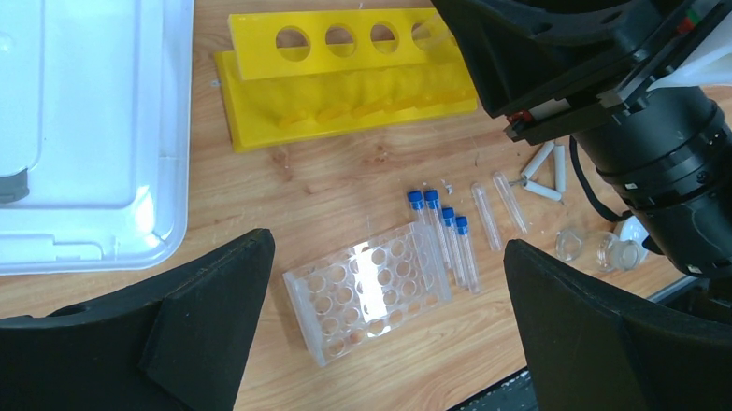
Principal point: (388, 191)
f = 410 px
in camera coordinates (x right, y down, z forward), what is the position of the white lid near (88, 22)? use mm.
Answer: (-206, -115, 273)
